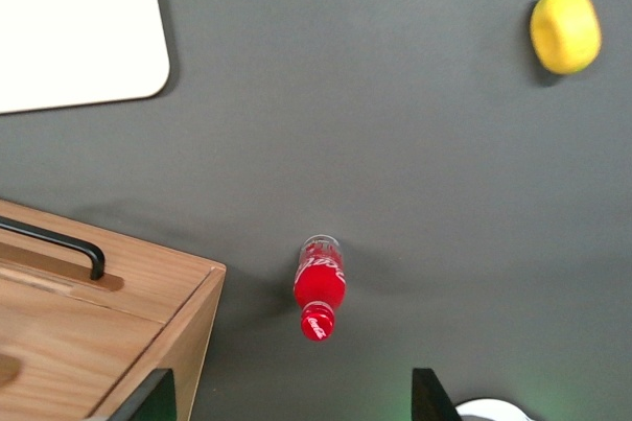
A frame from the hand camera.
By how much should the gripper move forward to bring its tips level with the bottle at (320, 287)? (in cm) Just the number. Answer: 22.3
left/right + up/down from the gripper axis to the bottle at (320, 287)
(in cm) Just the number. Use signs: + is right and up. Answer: [+1.4, -2.1]
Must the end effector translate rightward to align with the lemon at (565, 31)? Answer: Yes.
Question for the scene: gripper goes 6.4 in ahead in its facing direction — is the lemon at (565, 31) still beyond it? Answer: Yes.
